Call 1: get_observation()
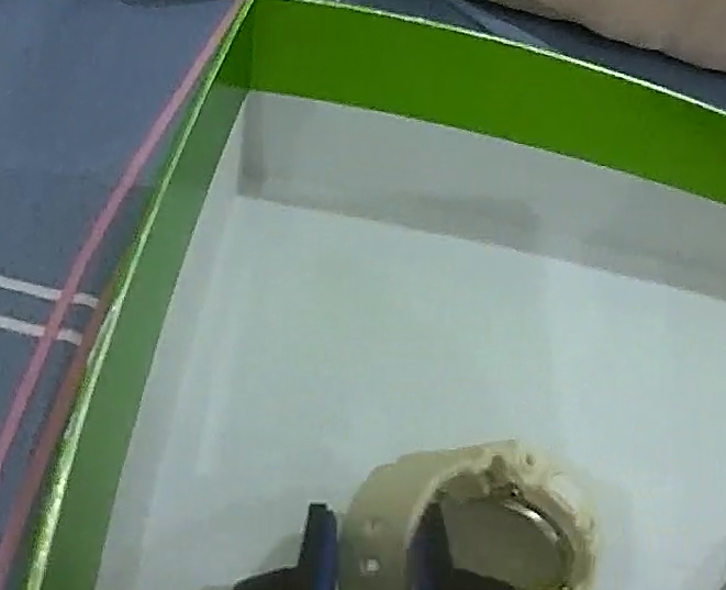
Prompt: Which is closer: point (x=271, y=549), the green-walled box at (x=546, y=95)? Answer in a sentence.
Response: Pretty sure it's point (x=271, y=549).

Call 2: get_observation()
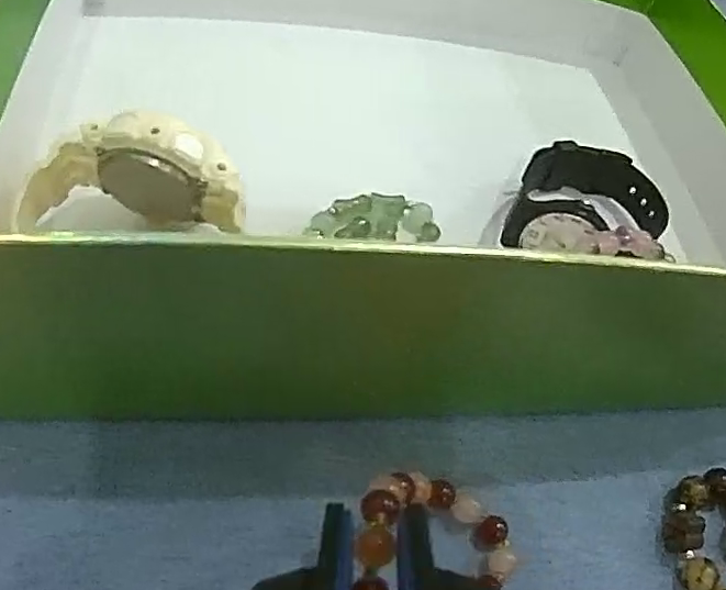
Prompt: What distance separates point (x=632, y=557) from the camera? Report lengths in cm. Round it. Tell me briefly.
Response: 17 cm or so.

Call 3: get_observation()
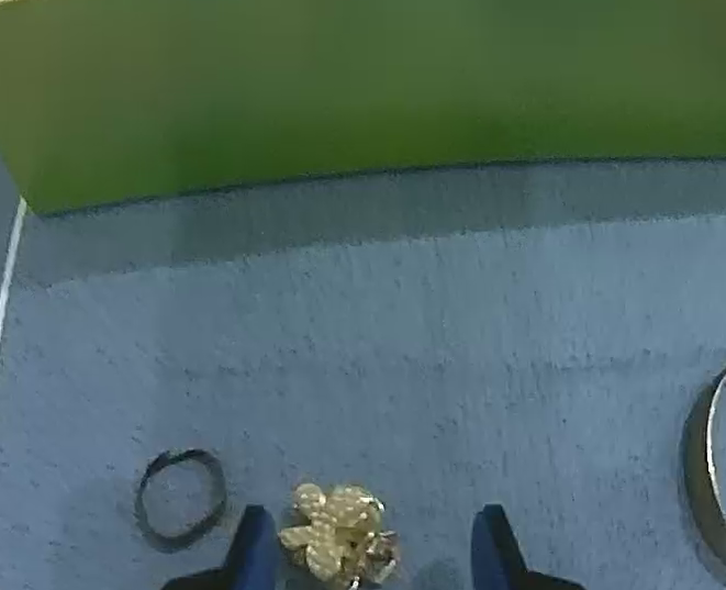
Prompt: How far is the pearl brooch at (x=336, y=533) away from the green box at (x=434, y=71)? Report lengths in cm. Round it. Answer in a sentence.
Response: The distance is about 10 cm.

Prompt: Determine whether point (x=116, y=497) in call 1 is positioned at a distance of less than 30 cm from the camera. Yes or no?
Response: Yes

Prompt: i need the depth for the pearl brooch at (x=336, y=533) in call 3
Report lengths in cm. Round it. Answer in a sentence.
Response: It's roughly 13 cm from the lens.

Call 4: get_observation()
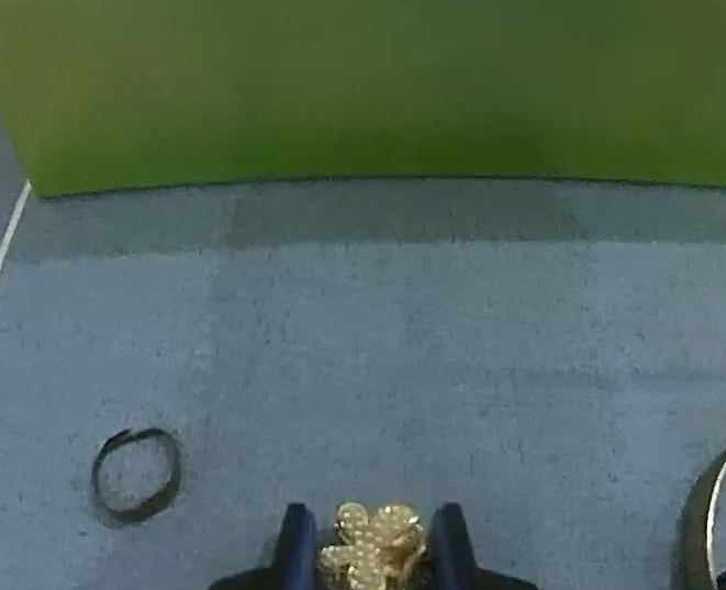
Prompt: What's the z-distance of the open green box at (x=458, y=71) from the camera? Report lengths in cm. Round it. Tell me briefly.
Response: About 15 cm from the camera.

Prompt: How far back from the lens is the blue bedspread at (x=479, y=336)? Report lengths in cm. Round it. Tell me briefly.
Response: Approximately 16 cm.

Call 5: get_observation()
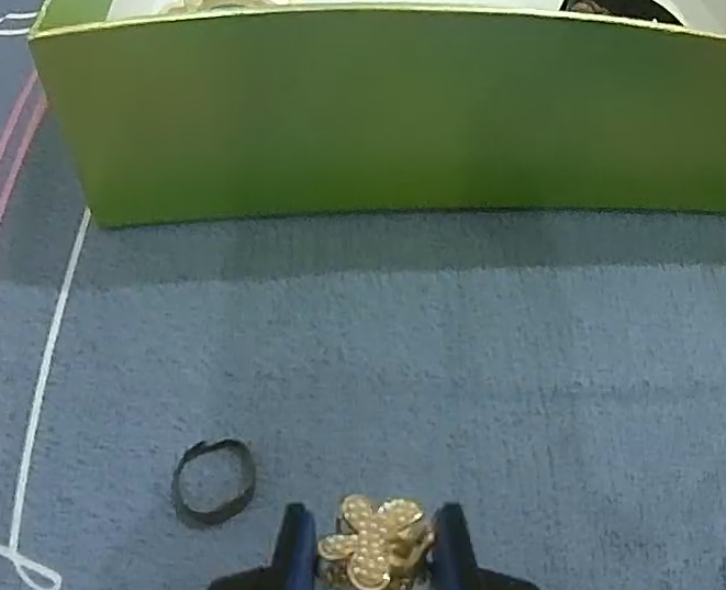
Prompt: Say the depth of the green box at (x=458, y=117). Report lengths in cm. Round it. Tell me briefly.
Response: About 17 cm from the camera.

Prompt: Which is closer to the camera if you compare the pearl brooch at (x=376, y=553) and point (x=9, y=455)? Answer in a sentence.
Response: The pearl brooch at (x=376, y=553) is closer to the camera.

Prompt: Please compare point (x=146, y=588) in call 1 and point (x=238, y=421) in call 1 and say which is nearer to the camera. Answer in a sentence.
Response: That's point (x=146, y=588) in call 1.

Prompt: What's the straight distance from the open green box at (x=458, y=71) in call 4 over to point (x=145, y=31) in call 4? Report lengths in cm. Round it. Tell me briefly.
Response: Around 7 cm.

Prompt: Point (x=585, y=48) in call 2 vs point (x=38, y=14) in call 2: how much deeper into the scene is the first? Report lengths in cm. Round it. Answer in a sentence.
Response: I'd say 13 cm.

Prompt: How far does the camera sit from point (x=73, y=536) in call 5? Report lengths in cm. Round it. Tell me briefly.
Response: About 14 cm.

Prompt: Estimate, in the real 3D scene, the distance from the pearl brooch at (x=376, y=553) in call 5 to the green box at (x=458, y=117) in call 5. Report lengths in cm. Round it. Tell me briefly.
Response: Approximately 11 cm.

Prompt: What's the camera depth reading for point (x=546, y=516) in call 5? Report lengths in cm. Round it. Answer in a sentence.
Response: It's roughly 15 cm from the lens.

